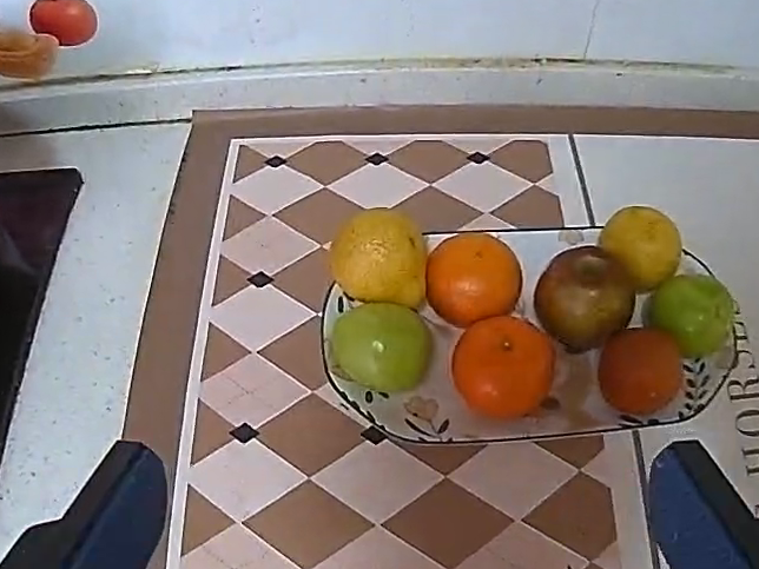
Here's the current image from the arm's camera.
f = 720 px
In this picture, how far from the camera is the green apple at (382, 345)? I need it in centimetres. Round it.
around 42 cm
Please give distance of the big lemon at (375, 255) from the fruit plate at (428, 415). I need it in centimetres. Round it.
around 11 cm
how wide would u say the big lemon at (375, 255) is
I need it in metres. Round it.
around 0.06 m
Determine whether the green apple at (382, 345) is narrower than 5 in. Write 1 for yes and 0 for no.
1
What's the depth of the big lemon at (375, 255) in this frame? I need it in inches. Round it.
around 17 in
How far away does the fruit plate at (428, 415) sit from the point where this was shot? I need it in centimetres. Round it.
around 44 cm
